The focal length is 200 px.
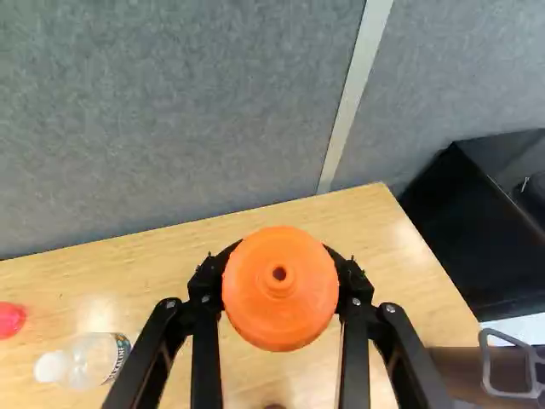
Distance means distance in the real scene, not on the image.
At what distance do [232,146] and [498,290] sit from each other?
2.371ft

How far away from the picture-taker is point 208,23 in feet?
0.772

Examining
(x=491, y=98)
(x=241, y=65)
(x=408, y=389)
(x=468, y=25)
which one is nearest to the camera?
(x=408, y=389)

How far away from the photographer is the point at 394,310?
11.8cm

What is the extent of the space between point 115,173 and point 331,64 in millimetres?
413

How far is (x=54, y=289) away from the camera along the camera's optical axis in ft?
1.352

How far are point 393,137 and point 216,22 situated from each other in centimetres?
43.1

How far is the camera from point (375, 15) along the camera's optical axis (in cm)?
27.1

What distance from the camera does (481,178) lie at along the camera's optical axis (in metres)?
0.478

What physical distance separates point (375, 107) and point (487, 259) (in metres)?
0.484

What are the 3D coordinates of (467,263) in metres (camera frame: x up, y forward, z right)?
(-0.143, 0.566, 0.532)

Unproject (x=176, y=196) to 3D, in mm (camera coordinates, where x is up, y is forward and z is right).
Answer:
(37, 453, -230)

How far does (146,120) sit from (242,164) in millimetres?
179

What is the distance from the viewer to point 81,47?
22.0cm

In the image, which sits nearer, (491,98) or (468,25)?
(468,25)

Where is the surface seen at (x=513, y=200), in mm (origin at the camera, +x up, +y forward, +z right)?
(27, 427, 508)

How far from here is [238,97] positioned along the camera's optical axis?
31.6 cm

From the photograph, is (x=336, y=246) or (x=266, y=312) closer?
(x=266, y=312)

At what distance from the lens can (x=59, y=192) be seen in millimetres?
366

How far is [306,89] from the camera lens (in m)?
0.333

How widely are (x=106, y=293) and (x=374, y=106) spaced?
658 millimetres

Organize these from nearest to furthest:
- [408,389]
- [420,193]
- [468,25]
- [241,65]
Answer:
[408,389]
[241,65]
[468,25]
[420,193]
